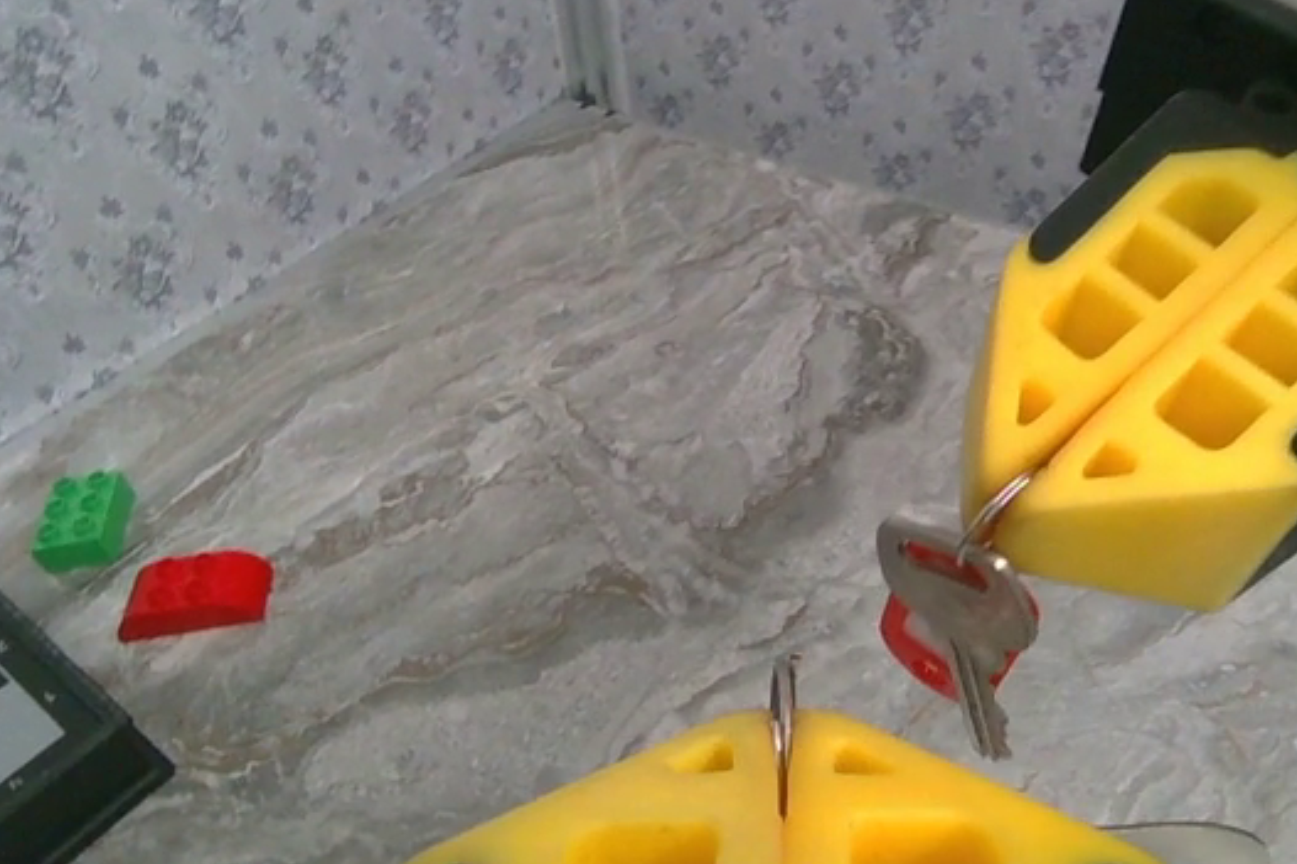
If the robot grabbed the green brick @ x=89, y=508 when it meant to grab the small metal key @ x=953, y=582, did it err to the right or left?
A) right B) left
B

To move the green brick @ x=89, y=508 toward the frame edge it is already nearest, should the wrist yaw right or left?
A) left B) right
B

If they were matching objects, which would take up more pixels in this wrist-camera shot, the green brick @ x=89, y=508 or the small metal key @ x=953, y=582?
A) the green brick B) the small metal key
B

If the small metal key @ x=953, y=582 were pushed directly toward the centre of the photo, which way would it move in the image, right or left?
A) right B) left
B

